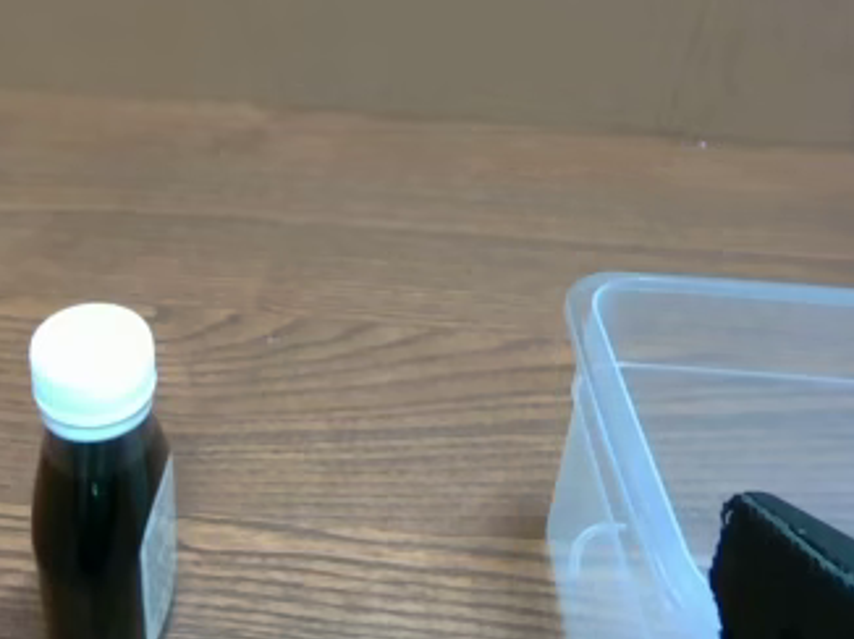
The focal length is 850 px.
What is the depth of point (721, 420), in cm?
29.0
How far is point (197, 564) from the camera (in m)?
0.283
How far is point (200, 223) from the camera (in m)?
0.472
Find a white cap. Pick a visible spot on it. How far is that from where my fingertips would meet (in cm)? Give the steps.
Where the fingertips would meet: pixel (299, 523), depth ≈ 9.5 cm
White cap: pixel (90, 341), depth ≈ 20.8 cm
Forward = object depth − fingertip depth = 20.8 − 9.5 = 11.3 cm
Right of the fingertips ≈ -5.2 cm
Down from the fingertips ≈ -0.4 cm
Straight-line distance = √(forward² + right² + down²) = √(11.3² + (-5.2)² + (-0.4)²) = 12.4 cm
